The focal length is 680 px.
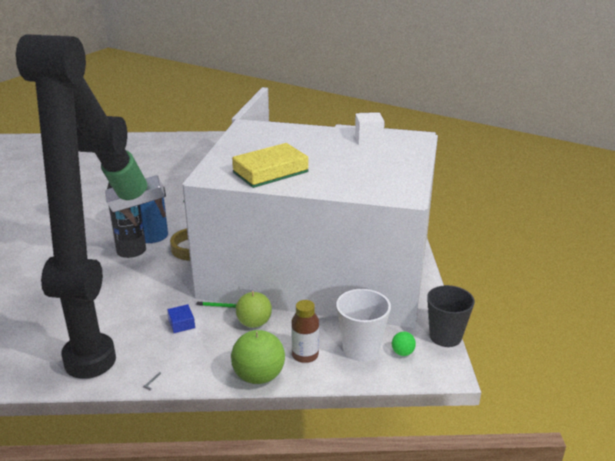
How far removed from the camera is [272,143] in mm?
1280

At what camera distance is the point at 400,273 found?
44.37 inches

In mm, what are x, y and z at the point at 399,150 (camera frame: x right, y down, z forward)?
(169, -146, 1250)

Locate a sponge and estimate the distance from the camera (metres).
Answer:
(270, 164), 1.128 metres

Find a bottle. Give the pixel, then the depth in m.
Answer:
(305, 333), 1.069 m

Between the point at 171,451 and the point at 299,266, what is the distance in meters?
0.477

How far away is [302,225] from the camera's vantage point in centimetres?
112.0

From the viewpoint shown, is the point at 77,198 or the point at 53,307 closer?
the point at 77,198

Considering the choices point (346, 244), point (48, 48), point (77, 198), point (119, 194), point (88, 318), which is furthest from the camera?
point (119, 194)

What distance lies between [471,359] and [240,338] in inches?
52.93

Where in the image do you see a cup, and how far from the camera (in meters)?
(362, 333), 1.063 meters

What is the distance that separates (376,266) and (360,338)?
12.9cm

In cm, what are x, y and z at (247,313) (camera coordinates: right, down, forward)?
(-10.1, 13.9, 114.5)

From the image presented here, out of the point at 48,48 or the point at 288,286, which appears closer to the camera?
the point at 48,48

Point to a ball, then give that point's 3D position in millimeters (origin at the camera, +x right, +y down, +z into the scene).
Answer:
(403, 343), at (155, 182, 1092)

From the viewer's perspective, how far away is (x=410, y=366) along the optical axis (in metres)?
1.095

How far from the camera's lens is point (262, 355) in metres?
1.016

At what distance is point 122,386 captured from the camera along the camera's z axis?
105.6 cm

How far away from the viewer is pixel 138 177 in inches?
47.01

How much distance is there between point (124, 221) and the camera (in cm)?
132.5

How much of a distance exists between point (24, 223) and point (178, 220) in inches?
13.21
